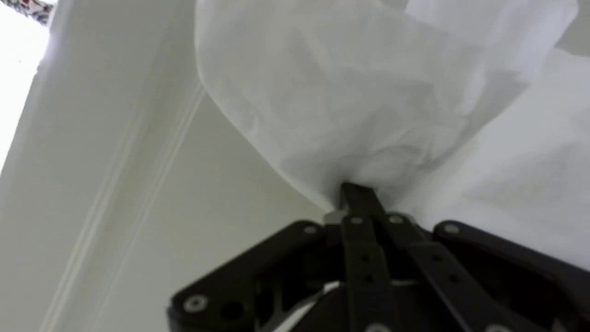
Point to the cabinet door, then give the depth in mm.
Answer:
[221, 184], 193 mm

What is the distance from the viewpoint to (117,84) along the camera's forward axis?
17.9 centimetres

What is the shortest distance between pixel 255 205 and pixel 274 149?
0.129 ft

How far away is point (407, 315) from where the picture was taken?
0.274ft

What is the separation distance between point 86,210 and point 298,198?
12.6cm

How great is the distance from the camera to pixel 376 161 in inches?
6.54

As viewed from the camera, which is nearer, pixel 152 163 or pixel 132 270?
pixel 152 163

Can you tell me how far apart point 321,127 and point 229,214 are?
0.077 meters

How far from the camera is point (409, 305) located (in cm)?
8.7

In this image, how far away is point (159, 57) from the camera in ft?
0.572

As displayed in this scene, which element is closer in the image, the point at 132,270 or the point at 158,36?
the point at 158,36

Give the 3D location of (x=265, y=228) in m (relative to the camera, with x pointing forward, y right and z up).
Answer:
(0.201, -0.018, -0.037)

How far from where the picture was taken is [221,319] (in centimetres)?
8.5

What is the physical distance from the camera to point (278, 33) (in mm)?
164

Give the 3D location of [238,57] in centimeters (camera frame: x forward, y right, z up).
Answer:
(16.8, -2.8, 5.4)

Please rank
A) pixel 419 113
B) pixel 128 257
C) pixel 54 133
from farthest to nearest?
pixel 128 257
pixel 54 133
pixel 419 113

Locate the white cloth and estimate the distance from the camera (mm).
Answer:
(331, 92), 165 mm

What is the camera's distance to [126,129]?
186mm

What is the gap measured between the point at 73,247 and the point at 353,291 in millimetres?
197
